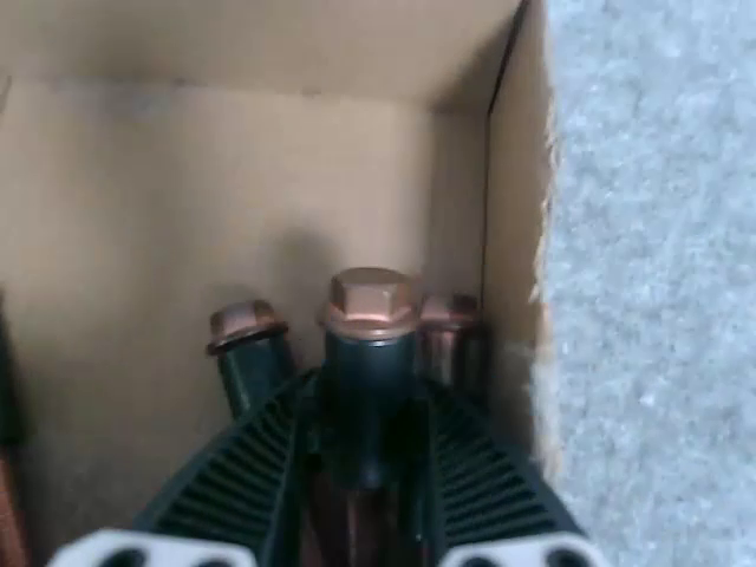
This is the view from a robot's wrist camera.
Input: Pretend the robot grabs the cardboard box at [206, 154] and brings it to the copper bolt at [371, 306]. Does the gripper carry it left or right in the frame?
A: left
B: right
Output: B
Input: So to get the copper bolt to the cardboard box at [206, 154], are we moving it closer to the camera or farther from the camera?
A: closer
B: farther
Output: B
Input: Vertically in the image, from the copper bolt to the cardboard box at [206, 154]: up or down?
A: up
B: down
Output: A
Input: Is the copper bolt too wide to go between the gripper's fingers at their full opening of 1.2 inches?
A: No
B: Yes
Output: A
